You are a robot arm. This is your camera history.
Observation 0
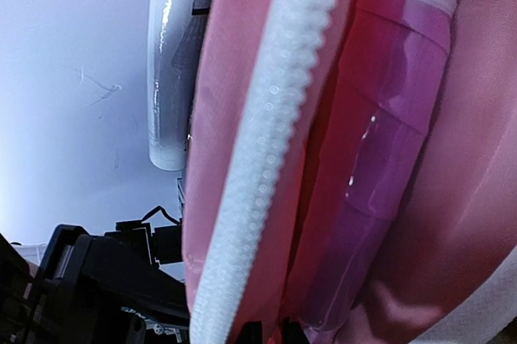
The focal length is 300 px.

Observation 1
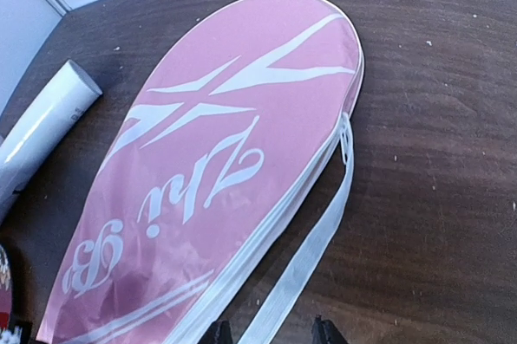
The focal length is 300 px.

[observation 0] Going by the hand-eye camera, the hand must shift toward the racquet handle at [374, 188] up.
